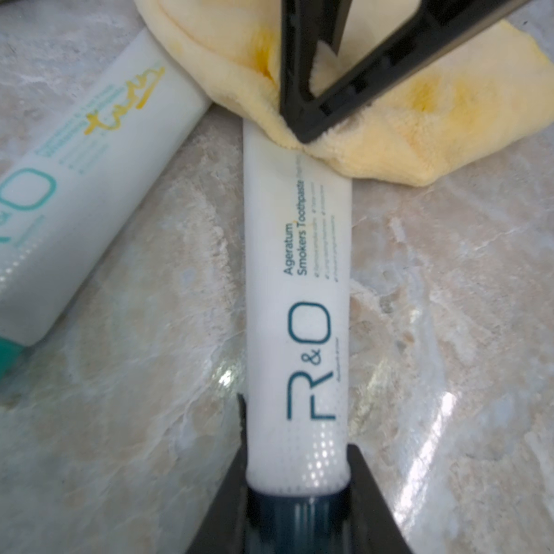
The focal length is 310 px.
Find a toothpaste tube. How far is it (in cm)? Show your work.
Location: (295, 297)
Endpoints: (297, 152), (300, 495)
Size in the image = √((300 - 297)² + (495 - 152)²) = 343 px
Actual size ≈ 9.7 cm
Depth = focal length · actual size / size in the image = 310 · 9.7 / 343 = 8.8 cm
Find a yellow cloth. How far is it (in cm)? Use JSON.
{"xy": [446, 120], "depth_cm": 12.4}
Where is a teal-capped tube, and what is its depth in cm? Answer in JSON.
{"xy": [29, 215], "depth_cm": 8.7}
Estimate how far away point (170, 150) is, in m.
0.117
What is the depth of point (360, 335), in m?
0.114
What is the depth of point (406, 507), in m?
0.099
